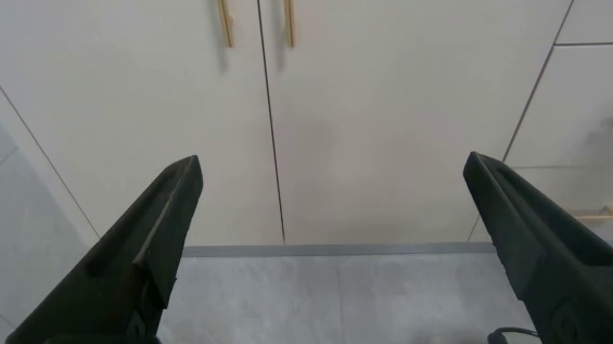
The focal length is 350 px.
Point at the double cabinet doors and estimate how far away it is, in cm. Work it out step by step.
Location: (278, 112)
Endpoints: (18, 113), (521, 113)
Size in the image = 521 - 18 = 503 px
Real size: about 81.0 cm
Distance = focal length * real size / size in the image = 350 * 81.0 / 503 = 56.4 cm
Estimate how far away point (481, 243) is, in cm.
84.1
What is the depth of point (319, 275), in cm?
84.8
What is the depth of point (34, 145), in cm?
60.8
